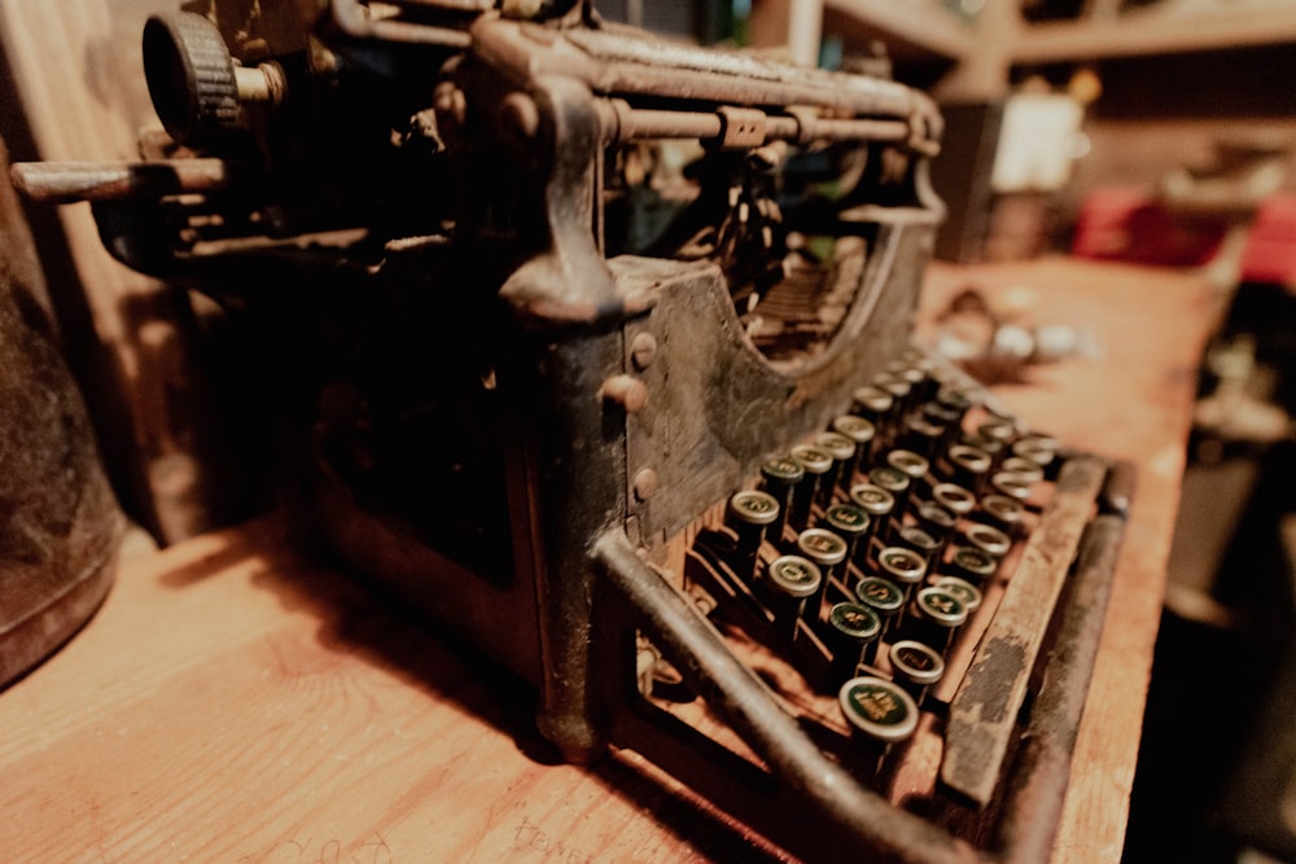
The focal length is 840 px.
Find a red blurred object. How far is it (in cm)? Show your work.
Location: (1143, 231)
Edges: (1077, 222), (1222, 241)
Size in pixels = √((1222 − 1077)² + (241 − 222)²) = 146 px
True size ≈ 13.9 cm
Depth = focal length × true size ÷ size in pixels = 840 × 13.9 ÷ 146 = 80.0 cm
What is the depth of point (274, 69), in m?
0.212
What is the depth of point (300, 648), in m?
0.270
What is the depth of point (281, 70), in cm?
21.4
